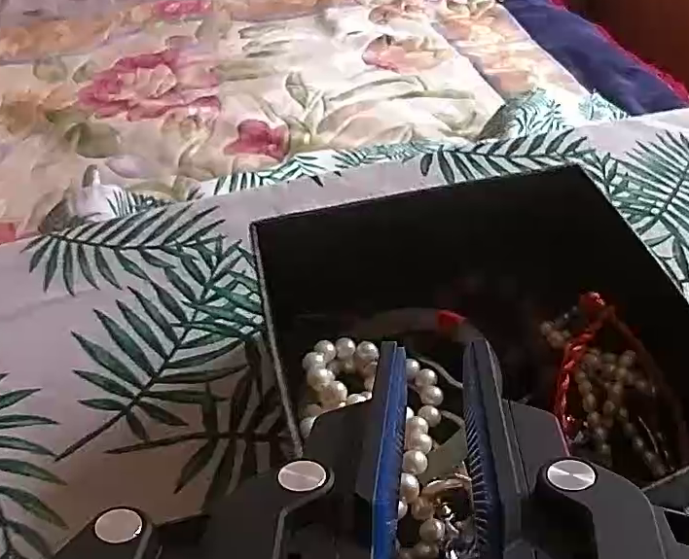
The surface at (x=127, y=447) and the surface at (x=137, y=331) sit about 5 centimeters from each other.
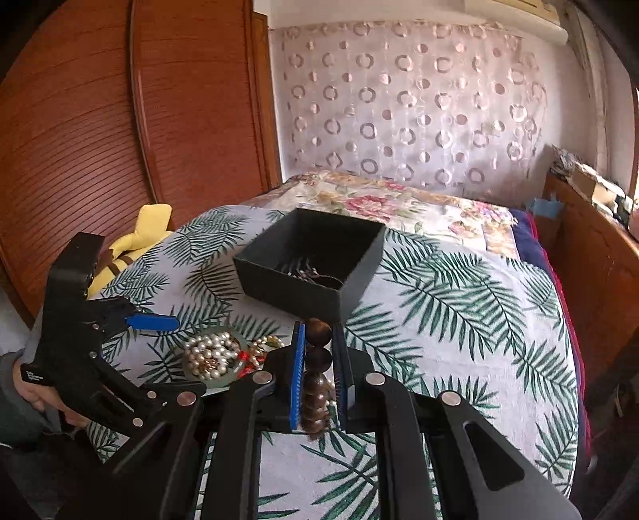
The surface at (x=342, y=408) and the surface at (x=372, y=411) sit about 1 centimeter from each other.
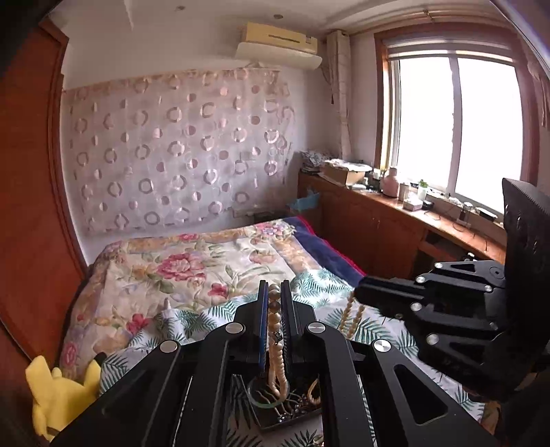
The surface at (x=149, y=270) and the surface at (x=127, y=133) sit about 131 centimeters from each other.
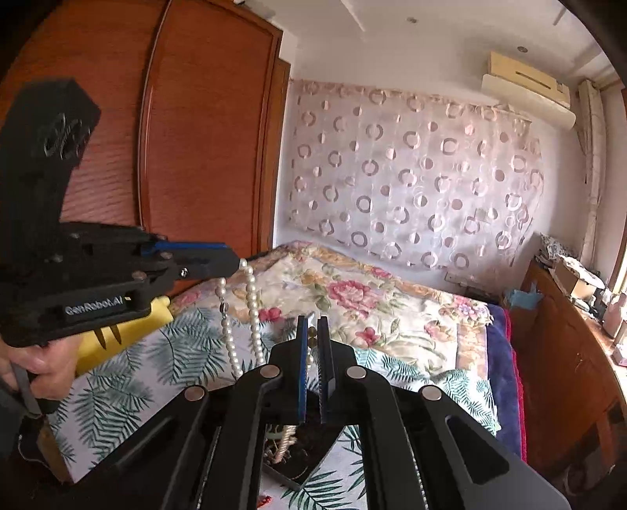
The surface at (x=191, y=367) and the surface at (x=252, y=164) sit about 113 centimeters from each other.
